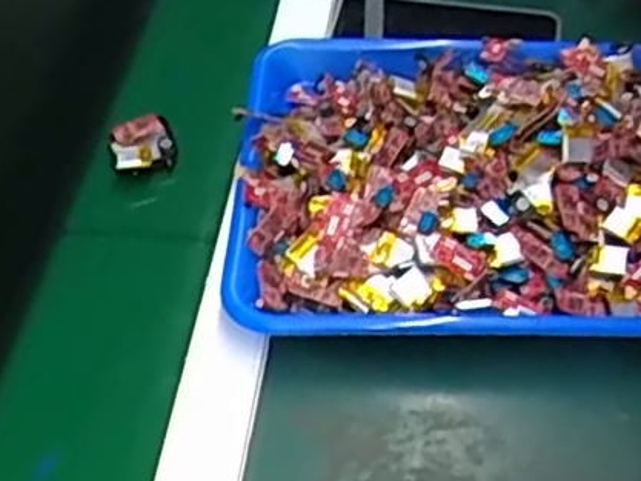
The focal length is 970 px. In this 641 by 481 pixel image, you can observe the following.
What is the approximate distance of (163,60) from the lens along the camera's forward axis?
3.373ft

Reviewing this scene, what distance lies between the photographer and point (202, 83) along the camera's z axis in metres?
1.03

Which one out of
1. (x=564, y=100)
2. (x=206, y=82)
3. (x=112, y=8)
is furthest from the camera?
(x=112, y=8)

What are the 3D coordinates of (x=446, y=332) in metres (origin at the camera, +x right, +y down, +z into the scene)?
(0.064, 0.046, 0.486)

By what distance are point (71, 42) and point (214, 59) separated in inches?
40.54

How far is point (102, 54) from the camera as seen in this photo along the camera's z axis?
196.2cm

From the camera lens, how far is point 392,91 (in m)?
0.59

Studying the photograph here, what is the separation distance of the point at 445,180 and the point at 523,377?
0.12 m

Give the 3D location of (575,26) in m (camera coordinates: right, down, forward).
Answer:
(0.198, -0.166, 0.749)

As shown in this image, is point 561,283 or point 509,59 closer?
point 561,283

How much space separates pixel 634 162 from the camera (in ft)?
1.91

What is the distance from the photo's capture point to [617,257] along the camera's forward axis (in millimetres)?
524

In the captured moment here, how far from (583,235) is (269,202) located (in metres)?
0.17

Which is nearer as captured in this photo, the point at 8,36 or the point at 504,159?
the point at 504,159

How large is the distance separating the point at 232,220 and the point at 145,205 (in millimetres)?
88

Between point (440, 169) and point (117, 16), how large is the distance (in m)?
1.50

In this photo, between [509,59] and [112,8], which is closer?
[509,59]

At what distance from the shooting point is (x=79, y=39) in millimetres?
1941

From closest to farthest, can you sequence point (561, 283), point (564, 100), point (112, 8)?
point (561, 283) → point (564, 100) → point (112, 8)

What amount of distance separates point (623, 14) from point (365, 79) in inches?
9.70

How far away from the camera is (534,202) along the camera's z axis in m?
0.54

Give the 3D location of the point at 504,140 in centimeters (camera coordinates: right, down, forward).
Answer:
(10.7, -5.8, 55.9)

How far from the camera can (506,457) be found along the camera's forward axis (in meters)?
0.47
